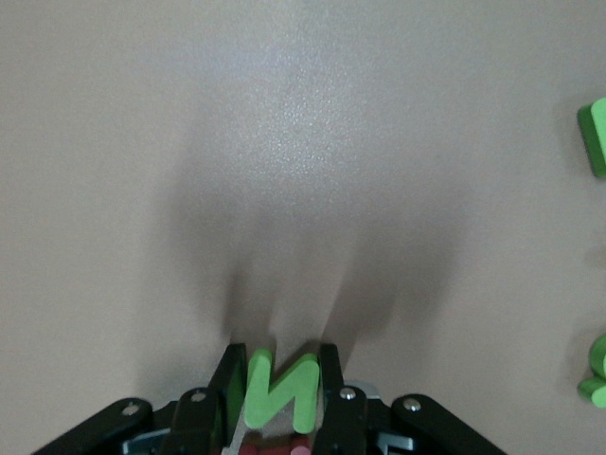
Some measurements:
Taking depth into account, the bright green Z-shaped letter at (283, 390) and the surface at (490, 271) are 10.4 cm apart.
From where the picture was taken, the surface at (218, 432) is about 10.7 cm away.
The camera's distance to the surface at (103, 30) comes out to 14.5 cm.
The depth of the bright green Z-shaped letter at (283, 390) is 14.9 cm.
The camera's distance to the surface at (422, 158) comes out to 15.4 cm.
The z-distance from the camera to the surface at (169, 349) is 17.1 cm.
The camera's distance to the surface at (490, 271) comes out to 16.3 cm.
